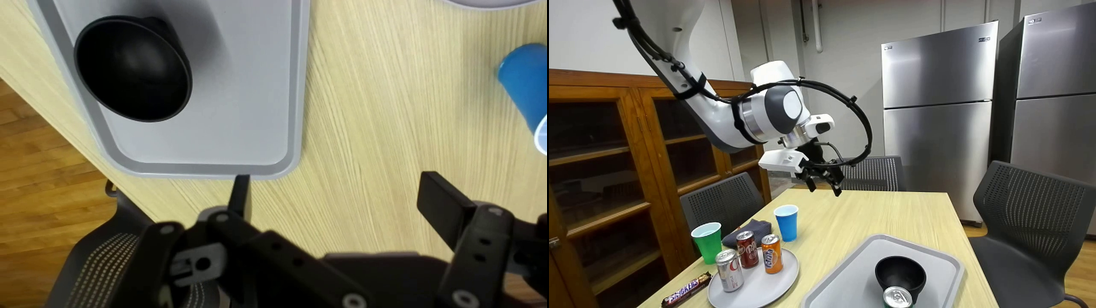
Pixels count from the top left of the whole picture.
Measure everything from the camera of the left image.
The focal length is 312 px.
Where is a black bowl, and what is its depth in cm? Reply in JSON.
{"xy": [137, 73], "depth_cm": 38.3}
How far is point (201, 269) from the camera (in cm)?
10.2
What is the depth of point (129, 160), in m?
0.50
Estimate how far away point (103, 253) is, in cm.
86.8
